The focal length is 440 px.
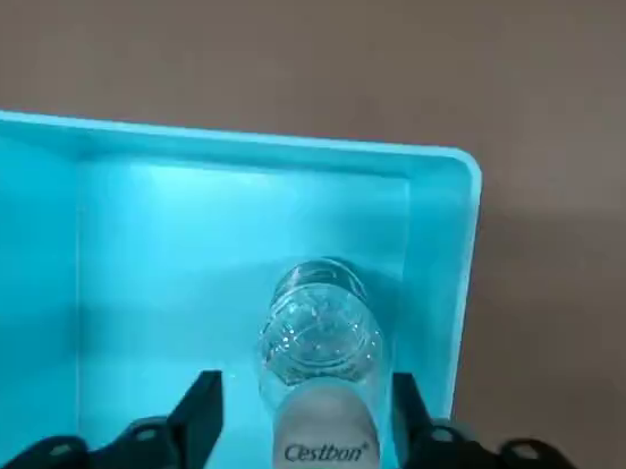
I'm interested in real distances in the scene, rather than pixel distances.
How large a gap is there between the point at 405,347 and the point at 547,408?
0.123 meters

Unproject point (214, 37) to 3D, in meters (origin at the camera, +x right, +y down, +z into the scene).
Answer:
(-0.062, -0.124, 0.283)

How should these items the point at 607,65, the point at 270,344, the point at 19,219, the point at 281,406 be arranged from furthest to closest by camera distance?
1. the point at 607,65
2. the point at 19,219
3. the point at 270,344
4. the point at 281,406

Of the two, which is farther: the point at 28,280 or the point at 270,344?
the point at 28,280

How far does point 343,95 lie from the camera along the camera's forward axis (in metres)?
0.285

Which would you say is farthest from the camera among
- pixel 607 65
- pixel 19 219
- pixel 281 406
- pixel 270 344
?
pixel 607 65

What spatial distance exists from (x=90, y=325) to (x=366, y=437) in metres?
0.244

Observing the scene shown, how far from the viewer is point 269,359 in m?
0.183

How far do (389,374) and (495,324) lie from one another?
0.081 metres

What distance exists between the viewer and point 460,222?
202mm

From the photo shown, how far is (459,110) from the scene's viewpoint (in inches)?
11.19

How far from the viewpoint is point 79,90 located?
11.34 inches

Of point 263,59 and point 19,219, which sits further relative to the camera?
point 263,59

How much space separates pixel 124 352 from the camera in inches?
12.02

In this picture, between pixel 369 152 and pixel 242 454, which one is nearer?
pixel 369 152

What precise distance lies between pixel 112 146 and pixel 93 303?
0.112 meters

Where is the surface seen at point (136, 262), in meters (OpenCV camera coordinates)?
(-0.118, 0.019, 0.299)

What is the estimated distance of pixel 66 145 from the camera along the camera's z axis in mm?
266

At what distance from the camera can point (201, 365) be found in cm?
30.6

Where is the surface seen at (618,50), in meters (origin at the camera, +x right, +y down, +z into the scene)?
(0.198, -0.120, 0.278)

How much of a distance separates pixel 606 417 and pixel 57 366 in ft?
1.246

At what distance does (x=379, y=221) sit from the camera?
293 mm
